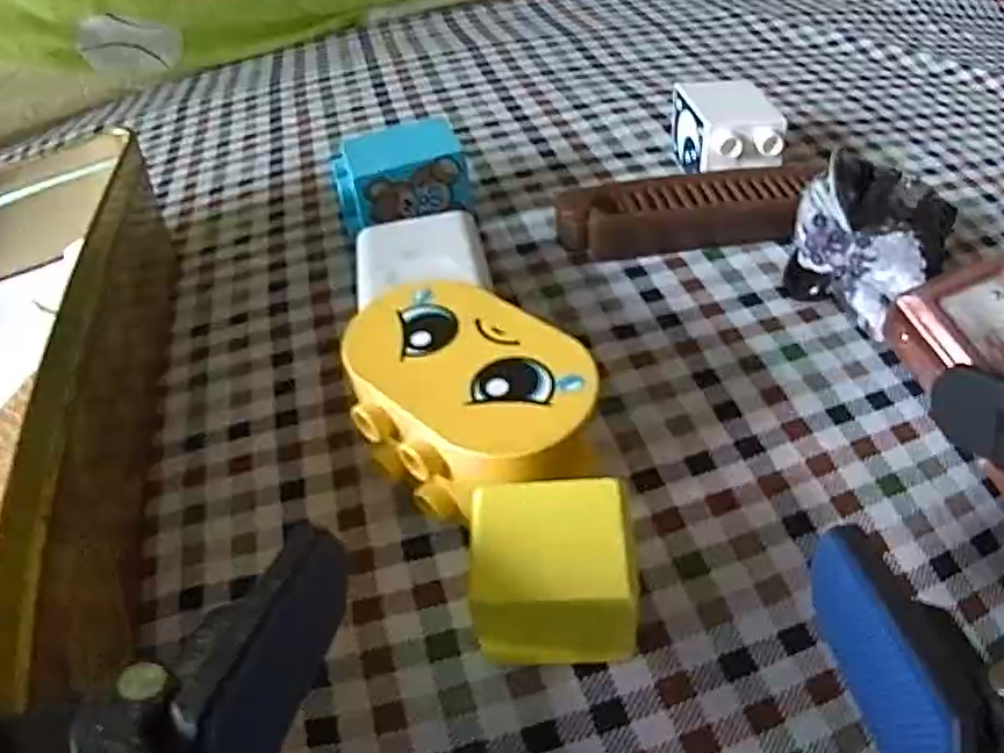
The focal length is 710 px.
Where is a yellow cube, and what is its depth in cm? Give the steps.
Pixel: (549, 546)
Opposite edges: (470, 574), (636, 569)
Apparent size = √((636 - 470)² + (574 - 569)²) = 166 px
Physical size ≈ 2.8 cm
Depth = focal length × physical size / apparent size = 710 × 2.8 / 166 = 12.0 cm
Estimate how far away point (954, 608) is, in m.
0.132
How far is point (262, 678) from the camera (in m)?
0.075
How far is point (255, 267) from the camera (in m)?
0.228
